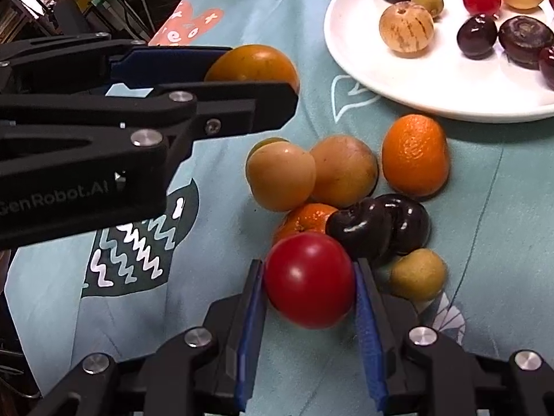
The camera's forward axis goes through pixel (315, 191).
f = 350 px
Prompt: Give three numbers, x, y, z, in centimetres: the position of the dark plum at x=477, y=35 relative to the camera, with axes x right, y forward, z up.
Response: (11.2, 20.7, 9.9)

